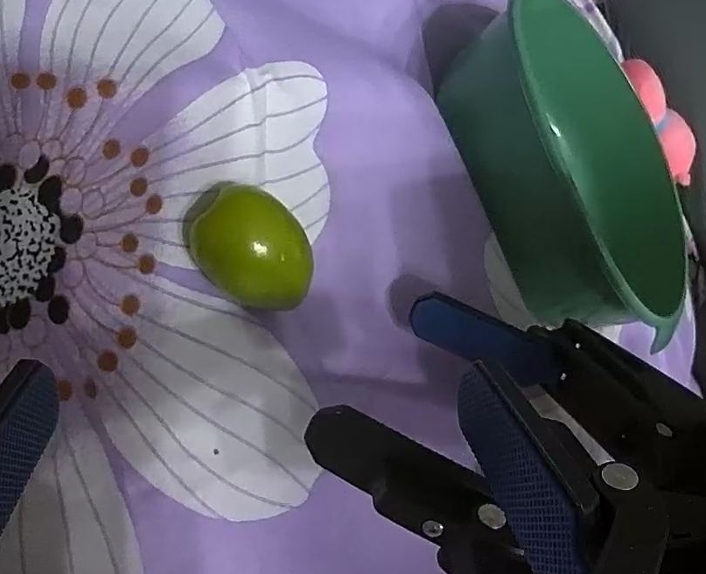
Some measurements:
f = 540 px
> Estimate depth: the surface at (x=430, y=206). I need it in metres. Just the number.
0.222
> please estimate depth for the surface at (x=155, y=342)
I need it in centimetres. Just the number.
15.8
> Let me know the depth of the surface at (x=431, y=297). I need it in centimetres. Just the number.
19.6
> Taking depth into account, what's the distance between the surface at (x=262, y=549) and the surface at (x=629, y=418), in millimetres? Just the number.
127
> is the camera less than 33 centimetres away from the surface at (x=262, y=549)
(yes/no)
Yes.
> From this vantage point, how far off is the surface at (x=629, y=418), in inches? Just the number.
6.4
